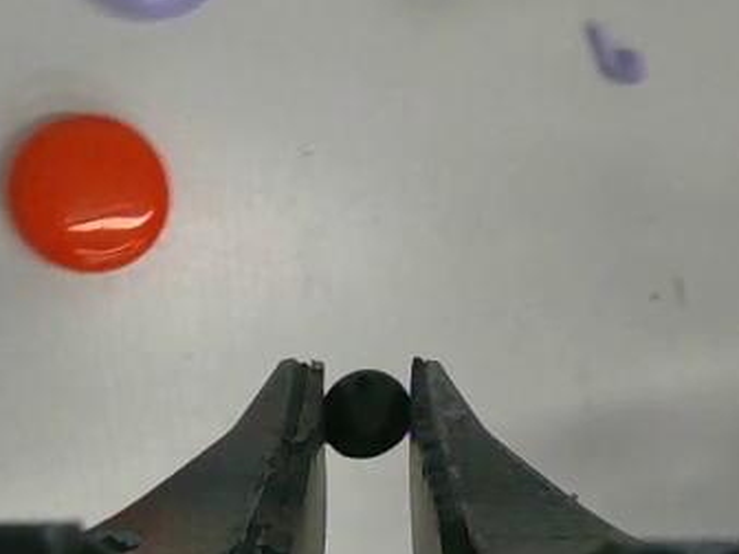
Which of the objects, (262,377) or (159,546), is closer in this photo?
(159,546)

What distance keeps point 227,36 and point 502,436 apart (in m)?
0.195

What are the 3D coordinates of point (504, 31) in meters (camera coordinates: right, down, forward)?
(0.054, -0.099, 0.346)

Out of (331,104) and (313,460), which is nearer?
(313,460)

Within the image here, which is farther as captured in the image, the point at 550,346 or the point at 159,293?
the point at 550,346

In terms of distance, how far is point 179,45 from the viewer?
0.285 m

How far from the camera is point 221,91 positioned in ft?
0.962

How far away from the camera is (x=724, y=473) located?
432 mm

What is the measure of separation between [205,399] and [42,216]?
8.6 centimetres

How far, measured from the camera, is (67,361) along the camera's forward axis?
27.7 centimetres

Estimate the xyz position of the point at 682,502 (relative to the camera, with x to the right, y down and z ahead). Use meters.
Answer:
(0.153, 0.110, 0.419)

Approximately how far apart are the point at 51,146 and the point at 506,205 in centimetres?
18.1

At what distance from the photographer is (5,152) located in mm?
263

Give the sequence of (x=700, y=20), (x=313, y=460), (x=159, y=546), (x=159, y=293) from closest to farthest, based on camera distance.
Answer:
(x=159, y=546), (x=313, y=460), (x=159, y=293), (x=700, y=20)

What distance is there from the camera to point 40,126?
0.267 meters

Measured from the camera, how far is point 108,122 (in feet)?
0.861

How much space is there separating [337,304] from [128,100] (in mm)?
104

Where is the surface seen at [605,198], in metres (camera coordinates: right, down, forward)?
(0.104, -0.034, 0.379)

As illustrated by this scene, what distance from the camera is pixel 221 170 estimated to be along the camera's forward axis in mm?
296

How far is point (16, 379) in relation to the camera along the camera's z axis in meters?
0.270

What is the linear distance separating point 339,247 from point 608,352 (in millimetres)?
143

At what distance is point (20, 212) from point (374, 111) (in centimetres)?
13.2

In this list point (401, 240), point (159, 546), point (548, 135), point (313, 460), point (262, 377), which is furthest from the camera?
point (548, 135)
